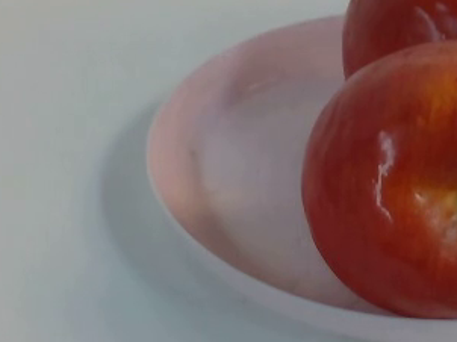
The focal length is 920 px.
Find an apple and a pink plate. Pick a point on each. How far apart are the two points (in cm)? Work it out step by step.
Apple: at (454, 176), depth ≈ 24.5 cm
Pink plate: at (226, 141), depth ≈ 36.3 cm
Gap in the image plane ≈ 5.9 cm
Depth gap = 36.3 - 24.5 = 11.8 cm
Distance = √(gap in the image plane² + depth gap²) = √(5.9² + 11.8²) = 13.2 cm
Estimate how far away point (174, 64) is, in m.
0.42
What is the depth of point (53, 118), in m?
0.39
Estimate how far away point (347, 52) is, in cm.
33.2
